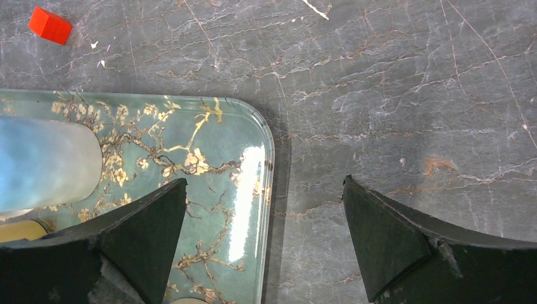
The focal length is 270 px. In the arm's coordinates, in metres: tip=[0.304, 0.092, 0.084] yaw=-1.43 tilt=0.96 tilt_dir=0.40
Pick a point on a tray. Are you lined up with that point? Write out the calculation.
Tray: at (198, 139)
Spot straight below the gripper: (297, 176)
Gap right in the image ≈ -0.090 m
Gap up in the image ≈ 0.032 m
Image right, in the arm's axes = (cos(yaw), sin(yaw)) = (cos(-1.43), sin(-1.43)) = (0.140, -0.990)
Image up, in the arm's axes = (-sin(yaw), cos(yaw)) = (0.990, 0.140)
Move = gap right · image right + gap up · image up = -0.090 · (0.140, -0.990) + 0.032 · (0.990, 0.140) = (0.019, 0.094) m
New position = tip + move = (0.304, 0.092) + (0.019, 0.094) = (0.323, 0.186) m
Length of the move = √(0.019² + 0.094²) = 0.096 m
Lined up (within 0.02 m)? 0.096 ≥ 0.02, so no
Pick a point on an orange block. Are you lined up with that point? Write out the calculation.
Orange block: at (49, 25)
Spot straight below the gripper: (297, 176)
Gap right in the image ≈ -0.269 m
Gap up in the image ≈ 0.159 m
Image right, in the arm's axes = (cos(yaw), sin(yaw)) = (cos(-1.43), sin(-1.43)) = (0.140, -0.990)
Image up, in the arm's axes = (-sin(yaw), cos(yaw)) = (0.990, 0.140)
Move = gap right · image right + gap up · image up = -0.269 · (0.140, -0.990) + 0.159 · (0.990, 0.140) = (0.120, 0.289) m
New position = tip + move = (0.304, 0.092) + (0.120, 0.289) = (0.424, 0.381) m
Length of the move = √(0.120² + 0.289²) = 0.313 m
Lined up (within 0.02 m)? 0.313 ≥ 0.02, so no
